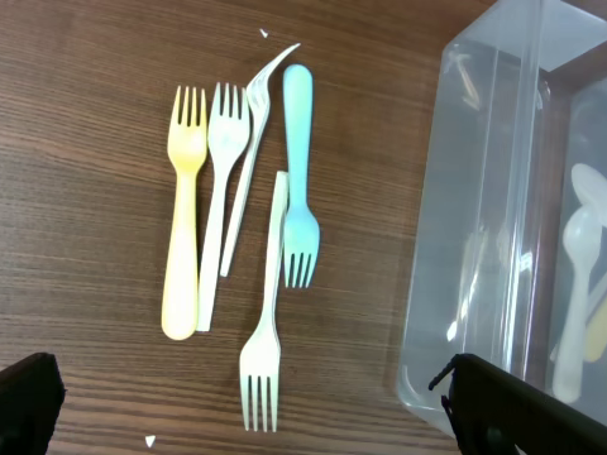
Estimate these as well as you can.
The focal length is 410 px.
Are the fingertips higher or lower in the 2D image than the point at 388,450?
higher

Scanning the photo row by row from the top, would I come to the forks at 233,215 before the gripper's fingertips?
yes

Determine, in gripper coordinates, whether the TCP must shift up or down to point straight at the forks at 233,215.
down

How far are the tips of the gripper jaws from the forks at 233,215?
7.2 in

